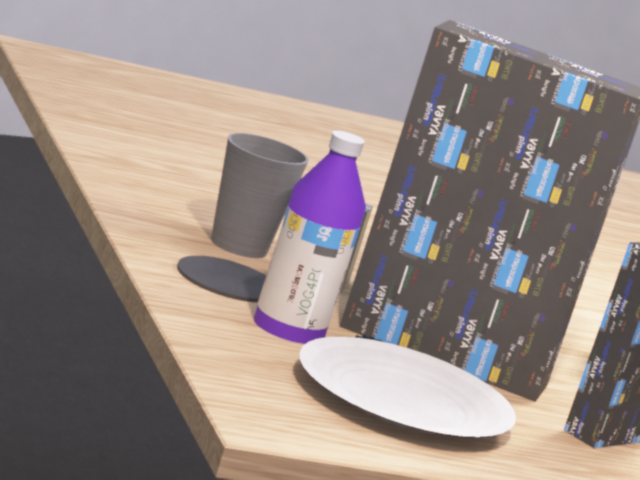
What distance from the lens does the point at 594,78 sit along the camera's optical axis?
6.957 feet

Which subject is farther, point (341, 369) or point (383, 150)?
point (383, 150)

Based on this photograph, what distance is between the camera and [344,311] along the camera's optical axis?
2210 mm

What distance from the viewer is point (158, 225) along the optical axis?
2348mm

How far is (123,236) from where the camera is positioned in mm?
2282

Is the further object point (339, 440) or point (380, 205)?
point (380, 205)

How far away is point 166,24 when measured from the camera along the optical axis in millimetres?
4824

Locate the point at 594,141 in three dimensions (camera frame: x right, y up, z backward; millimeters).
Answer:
(246, 88, -2111)

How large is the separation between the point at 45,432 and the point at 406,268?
1.28 metres

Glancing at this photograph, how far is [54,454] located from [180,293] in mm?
1171

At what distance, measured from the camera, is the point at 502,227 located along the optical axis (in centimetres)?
215.1

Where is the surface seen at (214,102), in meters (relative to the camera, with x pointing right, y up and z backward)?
(-0.129, 0.169, -2.891)

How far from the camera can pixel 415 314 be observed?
7.189 ft

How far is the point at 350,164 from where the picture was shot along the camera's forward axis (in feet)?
6.92

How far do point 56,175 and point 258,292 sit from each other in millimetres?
364

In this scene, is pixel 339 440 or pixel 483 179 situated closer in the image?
pixel 339 440

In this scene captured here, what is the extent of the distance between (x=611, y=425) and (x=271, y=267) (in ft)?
1.11

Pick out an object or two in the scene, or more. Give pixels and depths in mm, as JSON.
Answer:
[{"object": "coaster", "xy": [223, 277], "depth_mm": 2239}, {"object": "cup", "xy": [254, 193], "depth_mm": 2306}]
